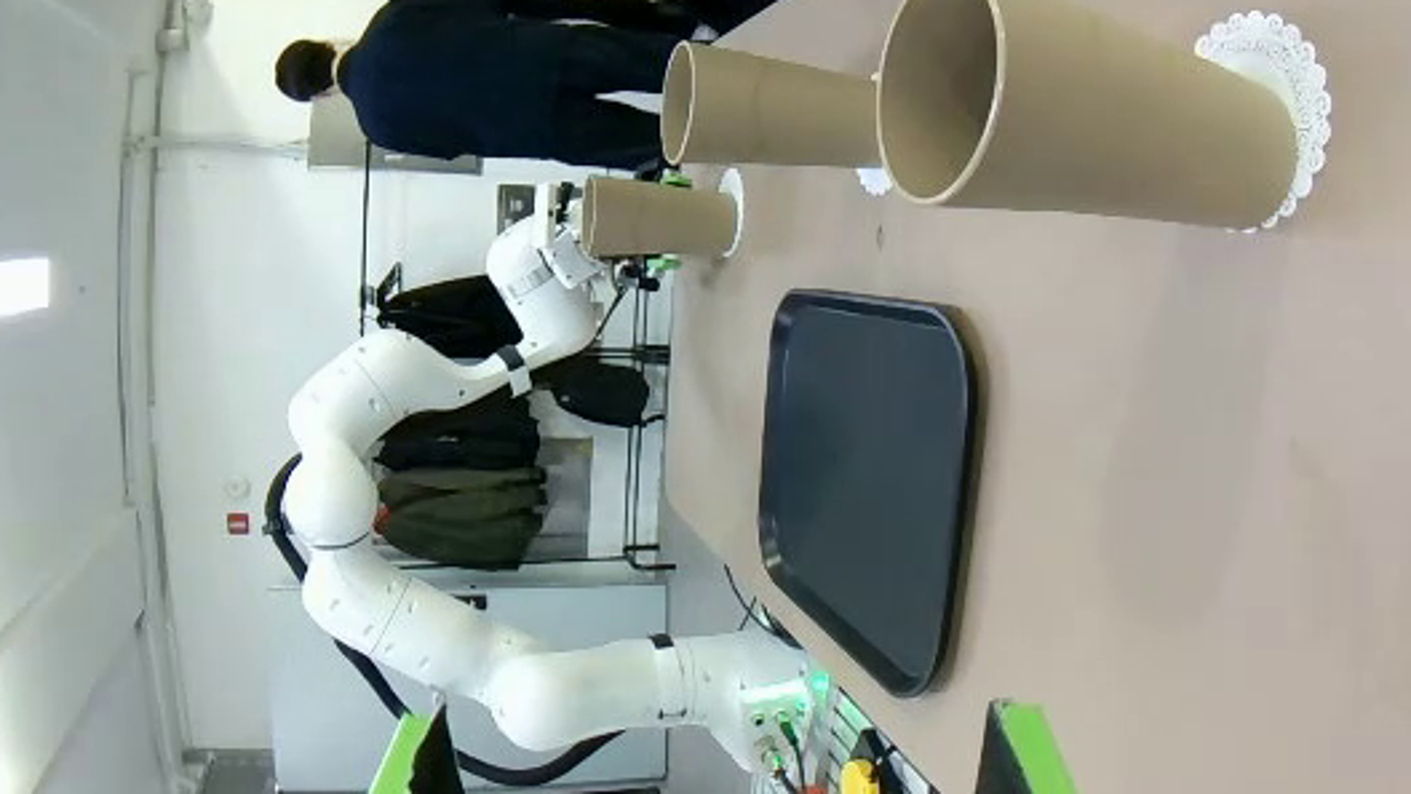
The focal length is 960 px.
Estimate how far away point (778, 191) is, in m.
0.891
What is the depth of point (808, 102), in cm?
62.1
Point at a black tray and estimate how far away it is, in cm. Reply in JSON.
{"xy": [869, 380], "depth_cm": 70.9}
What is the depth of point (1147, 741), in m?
0.413
